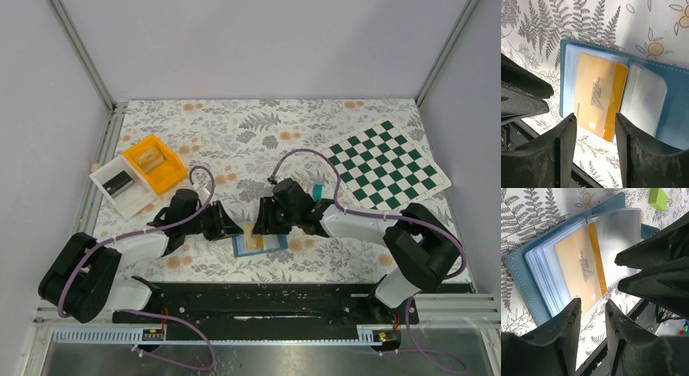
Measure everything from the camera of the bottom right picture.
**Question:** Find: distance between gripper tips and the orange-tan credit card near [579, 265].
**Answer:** 1.7 inches

